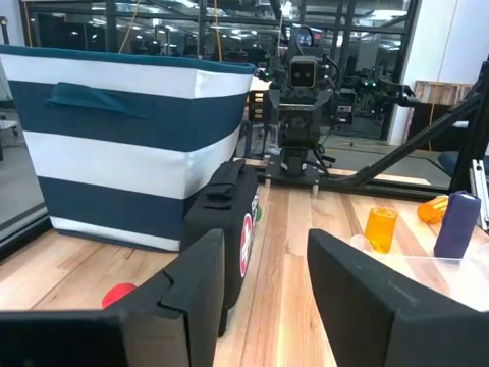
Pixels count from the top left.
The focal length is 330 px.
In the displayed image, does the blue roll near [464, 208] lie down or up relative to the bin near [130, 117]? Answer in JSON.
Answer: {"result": "down"}
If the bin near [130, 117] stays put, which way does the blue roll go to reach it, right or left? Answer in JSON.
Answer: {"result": "left"}
